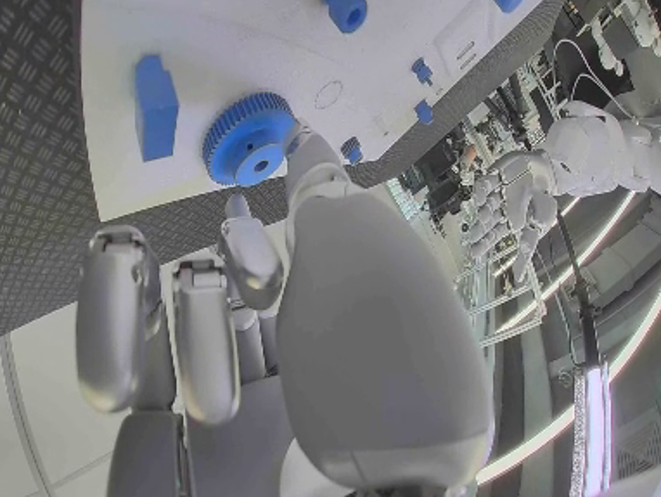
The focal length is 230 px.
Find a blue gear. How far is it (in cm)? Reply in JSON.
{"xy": [244, 144], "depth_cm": 12.2}
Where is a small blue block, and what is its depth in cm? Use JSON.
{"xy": [156, 97], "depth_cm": 6.0}
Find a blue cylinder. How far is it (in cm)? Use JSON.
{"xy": [346, 9], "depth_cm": 6.6}
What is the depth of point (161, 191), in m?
0.14
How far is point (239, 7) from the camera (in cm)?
7.0
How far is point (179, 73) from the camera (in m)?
0.08
